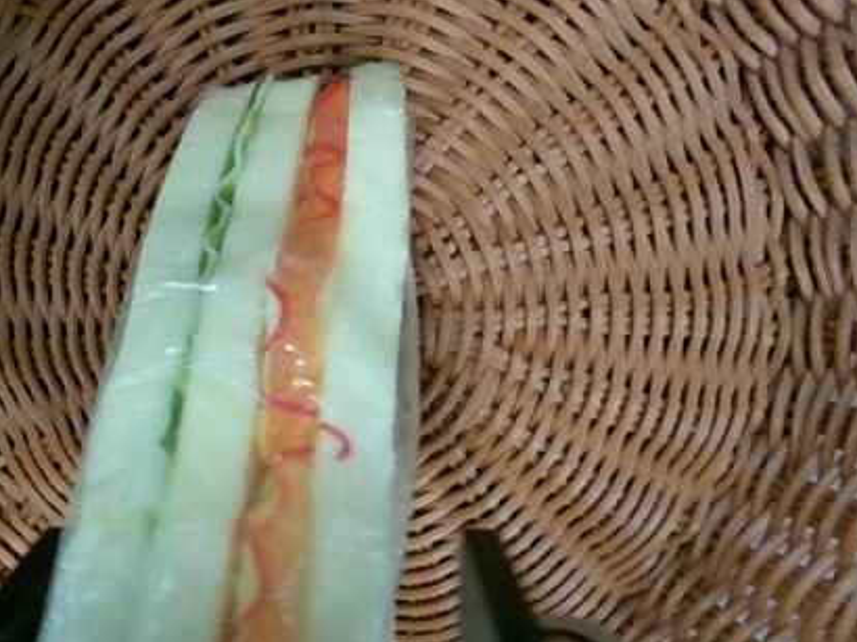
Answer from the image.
(1) up or down, end-effector frame, gripper line to the round reddish-brown woven wicker basket near [709, 201], how far
Reply in plain English.
Solution: You need 0.07 meters up.
(2) What planar nudge makes the fingers point straight at the plastic-wrapped triangular white-bread sandwich near [258, 473]? Reply in plain English.
Solution: Roughly 0.00 meters to the left and 0.03 meters up.
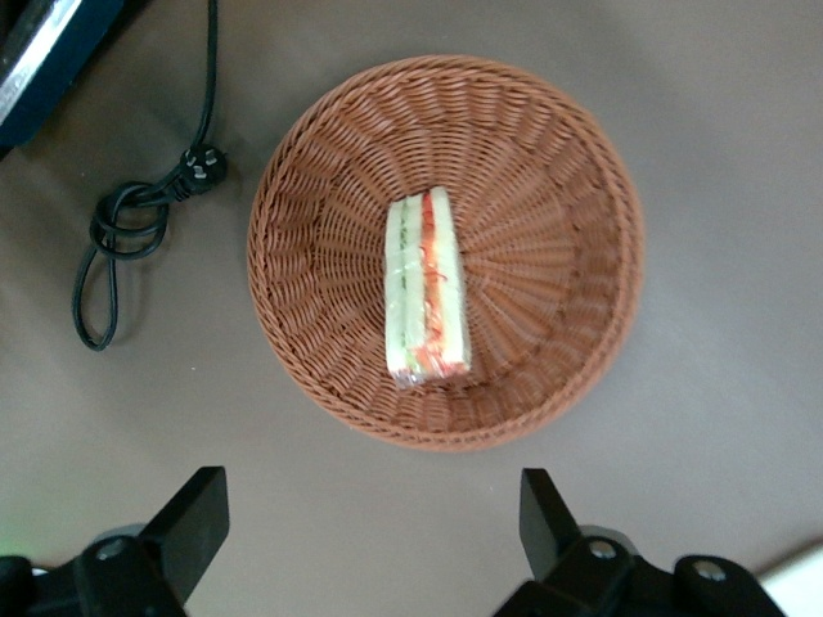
(3) up or down, end-effector frame, gripper line to the basket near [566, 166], how far
Reply in plain English.
Solution: You need 0.13 meters up.
(4) What planar nudge makes the fingers point straight at the sandwich? Reply in plain English.
Solution: Roughly 0.02 meters to the right and 0.04 meters up.
